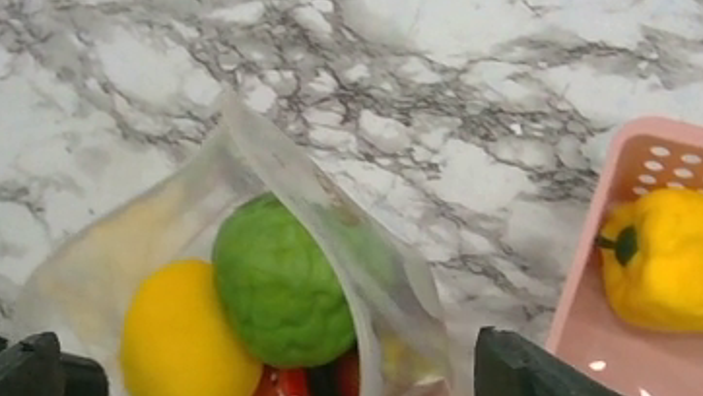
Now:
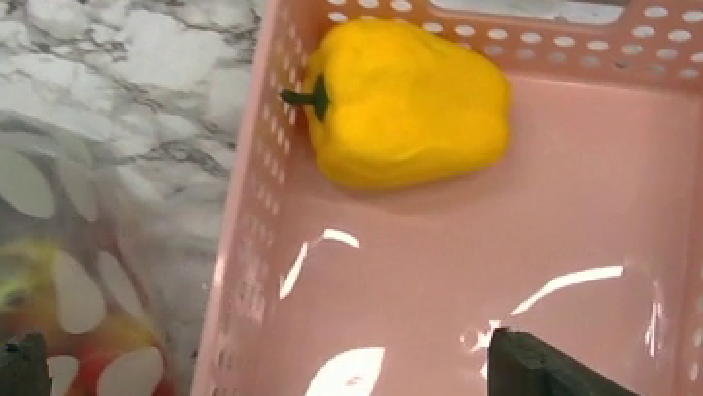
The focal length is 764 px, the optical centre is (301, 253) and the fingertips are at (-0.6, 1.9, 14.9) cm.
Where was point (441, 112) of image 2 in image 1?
out of view
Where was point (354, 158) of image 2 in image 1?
[660, 305]
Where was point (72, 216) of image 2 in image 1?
[423, 313]
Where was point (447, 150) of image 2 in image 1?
out of view
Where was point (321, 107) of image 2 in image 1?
[625, 254]
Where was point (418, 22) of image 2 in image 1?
out of view
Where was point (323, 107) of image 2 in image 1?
[628, 255]
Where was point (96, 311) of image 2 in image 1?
out of view
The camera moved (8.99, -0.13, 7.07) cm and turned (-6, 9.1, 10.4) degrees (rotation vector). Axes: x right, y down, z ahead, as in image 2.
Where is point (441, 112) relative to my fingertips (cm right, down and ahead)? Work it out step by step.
In image 1: out of view, so can't triangulate
Depth by eye ≈ 32.1 cm
Right of the camera = (x - centre x) · depth / focal length = (441 - 301) · 32.1 / 764 = 5.9 cm
Down from the camera = (y - centre y) · depth / focal length = (112 - 253) · 32.1 / 764 = -5.9 cm
From the fingertips = (right, down, depth) - fingertips = (5.9, -5.9, 32.1) - (-0.6, 1.9, 14.9) = (6.5, -7.8, 17.2) cm
Between the fingers? no
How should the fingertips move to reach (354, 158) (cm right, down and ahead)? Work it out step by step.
In image 1: (660, 305)
Lens distortion: small
With the camera's turn undone = (660, 305) rotated by (6, -9.1, -10.4) degrees = (518, 173)
Parallax in x = 518 - 354 = 164 px
Pixels from centre = 518 - 301 = 217 px
Depth = (focal length · move right - pixels from centre · move ahead) / parallax = (764 · 8.99 - 217 · 7.07) / 164 = (6868.36 - 1534.19) / 164 = 5334.17 / 164 = 32.5 cm
Right of the camera = (x - centre x) · depth / focal length = (354 - 301) · 32.5 / 764 = 2.3 cm
Down from the camera = (y - centre y) · depth / focal length = (158 - 253) · 32.5 / 764 = -4.0 cm
From the fingertips = (right, down, depth) - fingertips = (2.3, -4.0, 32.5) - (-0.6, 1.9, 14.9) = (2.9, -5.9, 17.6) cm
Between the fingers? no
